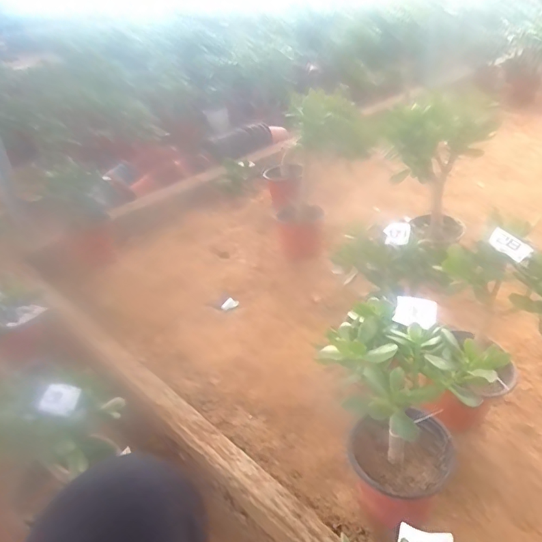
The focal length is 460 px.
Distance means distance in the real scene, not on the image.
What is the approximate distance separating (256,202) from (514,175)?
1229 millimetres

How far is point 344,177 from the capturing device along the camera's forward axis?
1603 millimetres

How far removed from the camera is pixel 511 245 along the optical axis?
72.9 cm

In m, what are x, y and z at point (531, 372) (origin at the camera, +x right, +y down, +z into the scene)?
(0.633, 0.246, 1.118)

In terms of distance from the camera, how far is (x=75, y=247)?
1697 millimetres

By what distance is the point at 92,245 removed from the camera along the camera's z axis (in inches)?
67.29

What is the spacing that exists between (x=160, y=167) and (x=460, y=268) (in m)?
1.883

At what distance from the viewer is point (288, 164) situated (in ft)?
6.475

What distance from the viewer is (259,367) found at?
1207 millimetres

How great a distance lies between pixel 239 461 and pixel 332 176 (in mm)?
1012

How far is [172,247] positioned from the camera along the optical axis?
1.778 m

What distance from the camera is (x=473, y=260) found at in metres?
0.789

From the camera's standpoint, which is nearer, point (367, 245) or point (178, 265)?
point (367, 245)

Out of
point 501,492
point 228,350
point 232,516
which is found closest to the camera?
point 232,516

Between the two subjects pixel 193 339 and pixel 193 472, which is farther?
pixel 193 339

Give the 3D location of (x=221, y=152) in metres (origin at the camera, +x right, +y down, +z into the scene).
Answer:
(-0.279, -0.674, 2.613)

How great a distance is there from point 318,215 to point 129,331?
29.98 inches

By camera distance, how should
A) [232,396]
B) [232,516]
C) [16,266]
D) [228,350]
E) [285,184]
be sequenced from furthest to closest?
[285,184] > [16,266] > [228,350] > [232,396] > [232,516]

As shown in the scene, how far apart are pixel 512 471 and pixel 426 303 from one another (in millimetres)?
499

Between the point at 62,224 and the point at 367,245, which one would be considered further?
the point at 62,224

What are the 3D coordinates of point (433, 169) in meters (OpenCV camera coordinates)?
(0.435, -0.271, 1.233)

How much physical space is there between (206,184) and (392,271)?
144.4 cm

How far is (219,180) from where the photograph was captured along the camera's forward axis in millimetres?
2212
